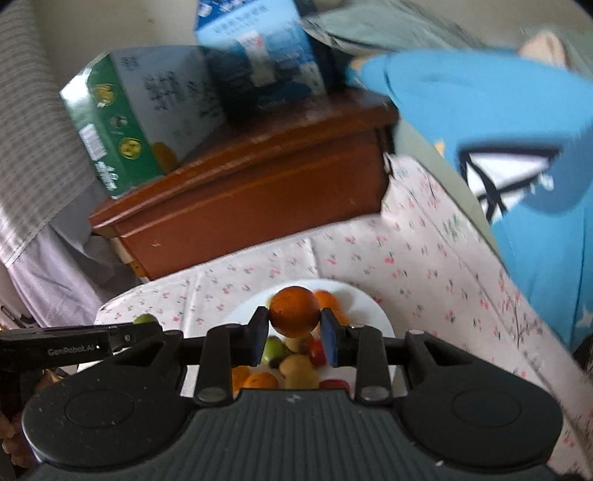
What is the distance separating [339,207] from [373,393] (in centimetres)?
35.9

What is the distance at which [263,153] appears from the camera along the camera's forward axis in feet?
1.073

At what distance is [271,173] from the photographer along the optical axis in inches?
14.14

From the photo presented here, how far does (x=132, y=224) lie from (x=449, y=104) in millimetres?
449

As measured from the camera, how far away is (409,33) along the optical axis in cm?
29.0

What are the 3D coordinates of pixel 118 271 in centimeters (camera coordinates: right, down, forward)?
(-44.4, 5.9, 60.2)

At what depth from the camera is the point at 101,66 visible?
229 millimetres

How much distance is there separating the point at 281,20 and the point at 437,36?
0.898ft

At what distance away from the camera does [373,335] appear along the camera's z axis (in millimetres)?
89

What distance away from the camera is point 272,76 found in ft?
1.519

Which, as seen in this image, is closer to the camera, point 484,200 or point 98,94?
point 484,200

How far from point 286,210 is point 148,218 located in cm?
21.6

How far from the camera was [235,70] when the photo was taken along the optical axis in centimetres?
47.7

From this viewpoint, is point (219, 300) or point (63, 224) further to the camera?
point (63, 224)

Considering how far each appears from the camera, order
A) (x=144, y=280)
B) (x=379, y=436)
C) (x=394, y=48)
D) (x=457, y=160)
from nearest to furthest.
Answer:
(x=379, y=436) → (x=457, y=160) → (x=394, y=48) → (x=144, y=280)

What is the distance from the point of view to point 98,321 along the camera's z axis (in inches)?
16.88

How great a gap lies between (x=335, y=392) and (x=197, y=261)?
0.426 metres

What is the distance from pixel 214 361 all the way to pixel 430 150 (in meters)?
0.273

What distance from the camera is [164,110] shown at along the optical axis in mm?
344

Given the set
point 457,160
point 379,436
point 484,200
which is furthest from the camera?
point 457,160

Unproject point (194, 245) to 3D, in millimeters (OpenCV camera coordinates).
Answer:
(-159, -5, 427)

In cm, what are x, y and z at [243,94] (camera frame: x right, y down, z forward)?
(-10.4, -32.5, 51.1)

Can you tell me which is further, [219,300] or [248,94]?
[248,94]
